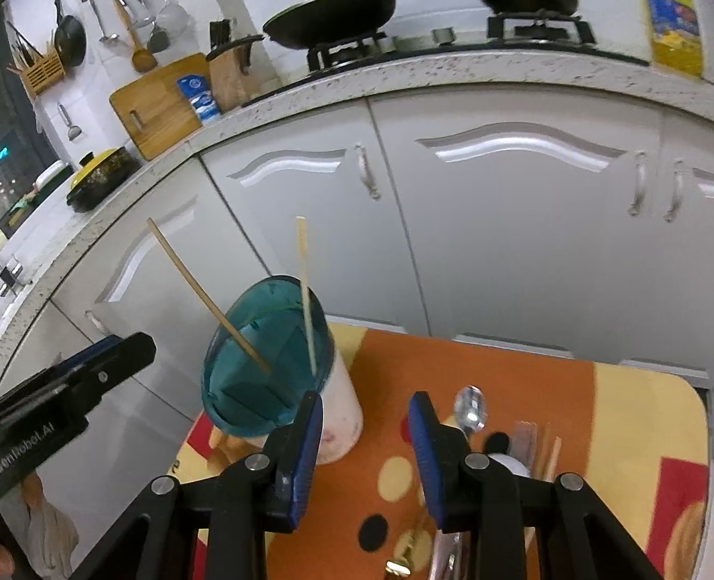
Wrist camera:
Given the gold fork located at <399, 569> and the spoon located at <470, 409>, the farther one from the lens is the spoon.
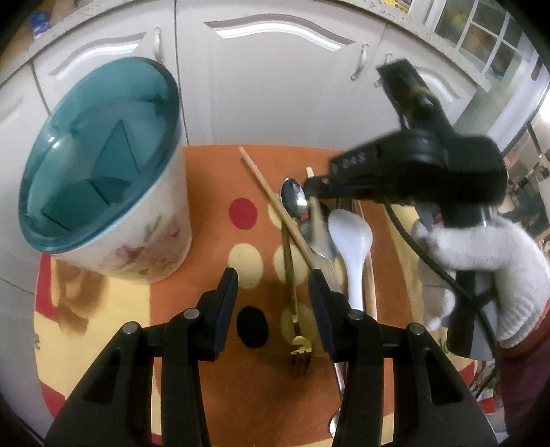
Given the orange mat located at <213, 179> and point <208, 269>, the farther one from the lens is the orange mat located at <213, 179>.
